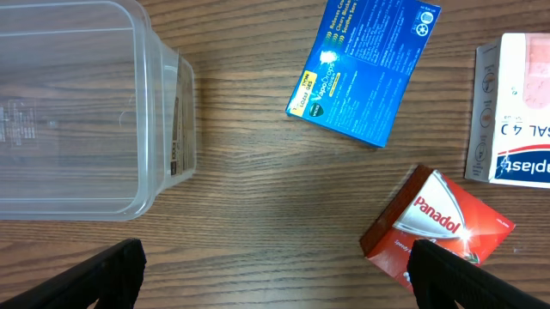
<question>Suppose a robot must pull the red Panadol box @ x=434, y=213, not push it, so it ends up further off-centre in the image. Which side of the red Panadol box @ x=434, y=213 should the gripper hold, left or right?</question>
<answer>Right</answer>
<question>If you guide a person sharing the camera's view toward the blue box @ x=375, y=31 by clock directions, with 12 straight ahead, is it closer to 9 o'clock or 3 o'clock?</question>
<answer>3 o'clock</answer>
